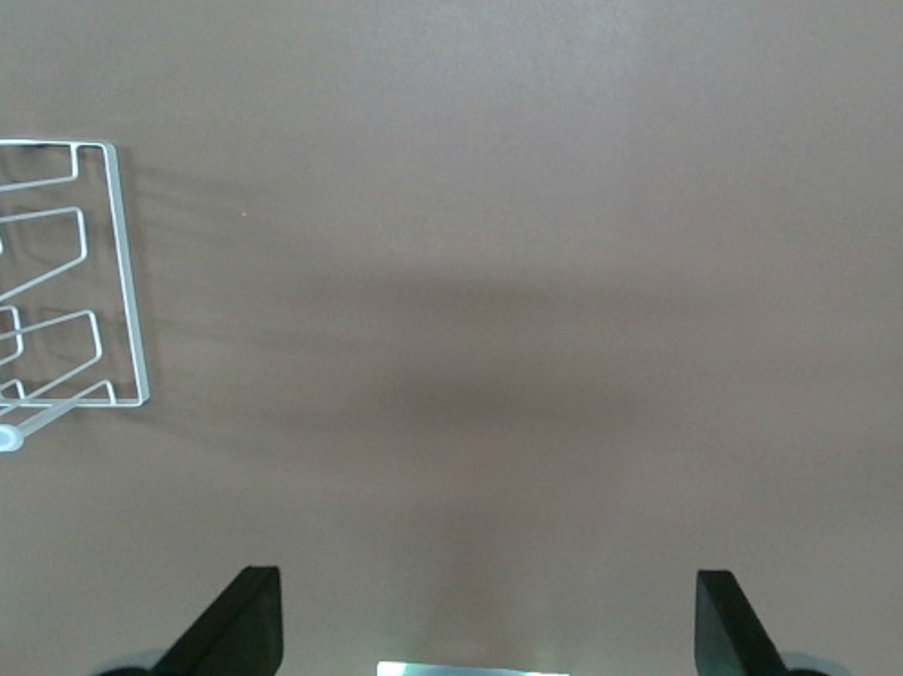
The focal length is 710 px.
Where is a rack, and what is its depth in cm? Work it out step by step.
Pixel: (46, 316)
Edge pixels: (49, 142), (49, 423)
Apparent size = 423 - 142 = 281 px
Real size ≈ 23.8 cm
Distance = focal length · real size / apparent size = 710 · 23.8 / 281 = 60.1 cm
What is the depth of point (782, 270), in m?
0.603
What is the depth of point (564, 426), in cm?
64.2
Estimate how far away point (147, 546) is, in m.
0.673
